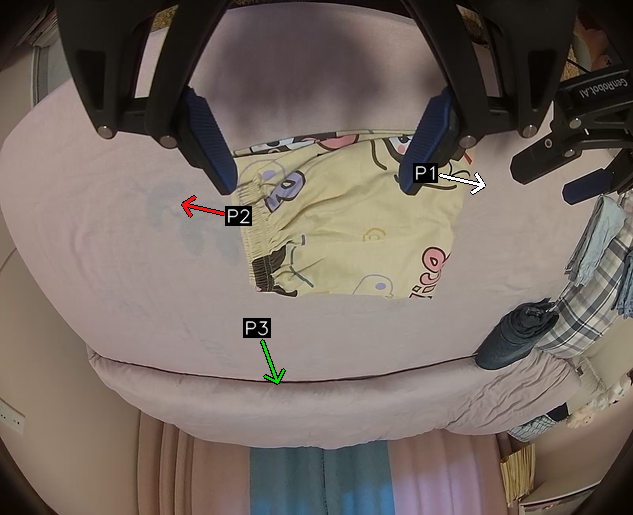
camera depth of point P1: 23.4 cm
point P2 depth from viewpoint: 22.9 cm
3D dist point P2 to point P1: 34.6 cm
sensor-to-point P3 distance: 54.3 cm
